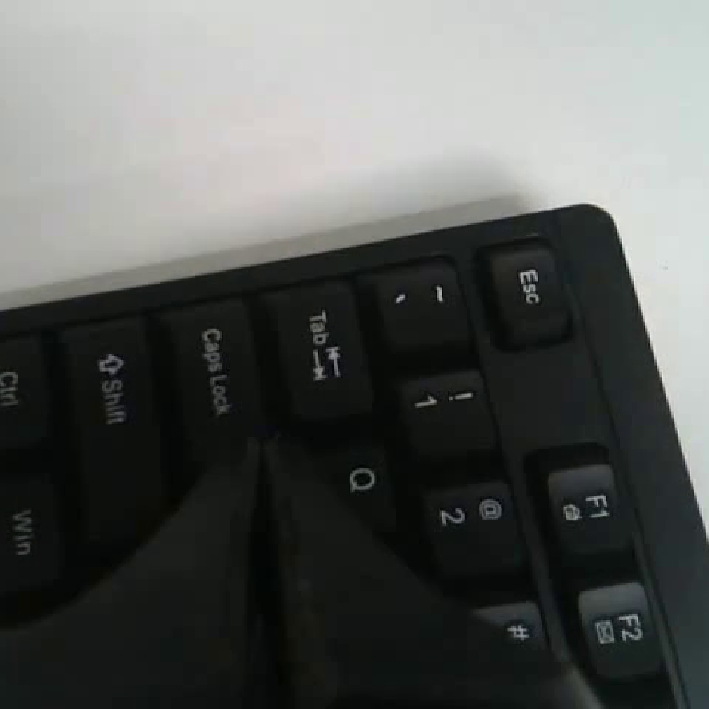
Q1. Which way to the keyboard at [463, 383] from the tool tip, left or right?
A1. right

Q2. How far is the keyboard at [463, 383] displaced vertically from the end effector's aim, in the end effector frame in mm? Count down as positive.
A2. -20

